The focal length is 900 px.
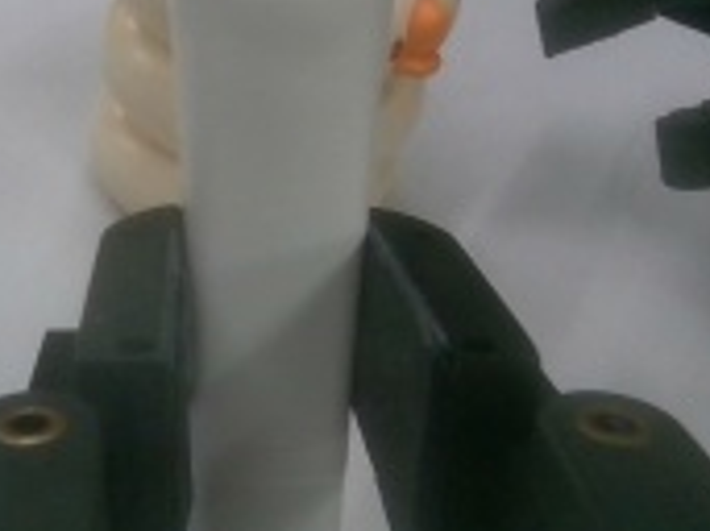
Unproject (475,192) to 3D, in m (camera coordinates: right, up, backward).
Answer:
(0.043, 0.028, -0.356)

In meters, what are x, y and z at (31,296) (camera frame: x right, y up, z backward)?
(-0.093, -0.009, -0.248)

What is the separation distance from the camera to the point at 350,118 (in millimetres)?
88

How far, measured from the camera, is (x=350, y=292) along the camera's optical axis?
0.094 m

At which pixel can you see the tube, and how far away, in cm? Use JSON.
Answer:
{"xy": [280, 105], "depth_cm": 8.6}

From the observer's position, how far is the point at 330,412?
0.098m

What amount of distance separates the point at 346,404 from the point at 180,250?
2.5 centimetres

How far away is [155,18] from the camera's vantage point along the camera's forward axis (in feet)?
0.770

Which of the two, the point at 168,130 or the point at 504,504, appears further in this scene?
the point at 168,130

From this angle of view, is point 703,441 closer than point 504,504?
No

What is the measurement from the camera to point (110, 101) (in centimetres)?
27.5

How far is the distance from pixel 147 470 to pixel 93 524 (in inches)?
0.58

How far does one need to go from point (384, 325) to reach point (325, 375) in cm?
1.2

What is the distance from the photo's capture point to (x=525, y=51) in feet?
1.520

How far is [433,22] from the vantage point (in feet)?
0.793

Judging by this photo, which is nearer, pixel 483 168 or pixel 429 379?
pixel 429 379

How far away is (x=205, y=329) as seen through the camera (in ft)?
0.303
